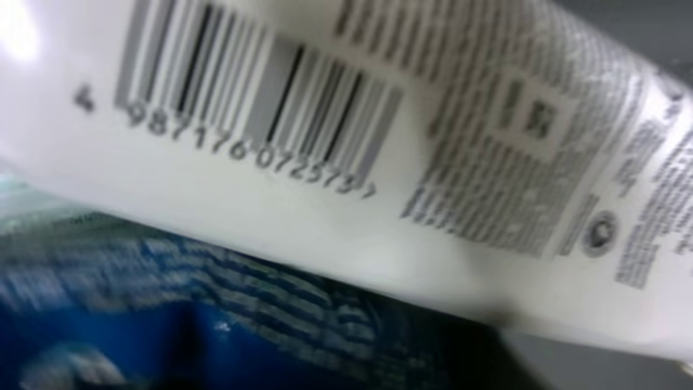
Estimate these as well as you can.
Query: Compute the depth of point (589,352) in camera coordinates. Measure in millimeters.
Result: 101 mm
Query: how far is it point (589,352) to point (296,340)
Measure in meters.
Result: 0.089 m
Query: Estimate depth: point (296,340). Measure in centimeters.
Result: 6.8 cm
